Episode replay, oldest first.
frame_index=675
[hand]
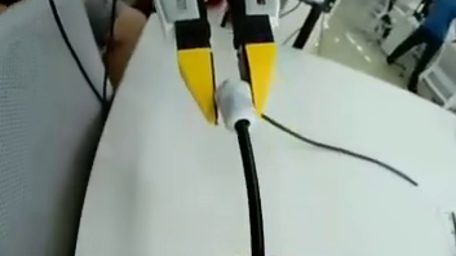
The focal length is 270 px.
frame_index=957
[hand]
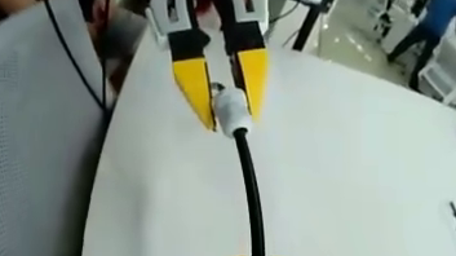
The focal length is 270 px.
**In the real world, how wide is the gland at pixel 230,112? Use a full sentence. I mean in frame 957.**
For the gland at pixel 230,112, the width is 1.9 cm.

